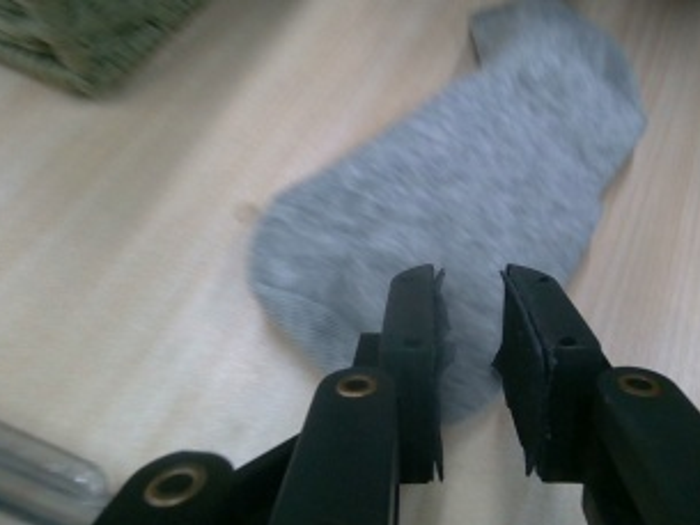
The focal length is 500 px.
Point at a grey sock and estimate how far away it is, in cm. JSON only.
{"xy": [467, 193], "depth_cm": 12.2}
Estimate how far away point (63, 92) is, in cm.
13.4
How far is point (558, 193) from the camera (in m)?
0.134
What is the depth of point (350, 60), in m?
0.158
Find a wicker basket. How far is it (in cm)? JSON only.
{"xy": [72, 40], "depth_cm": 11.9}
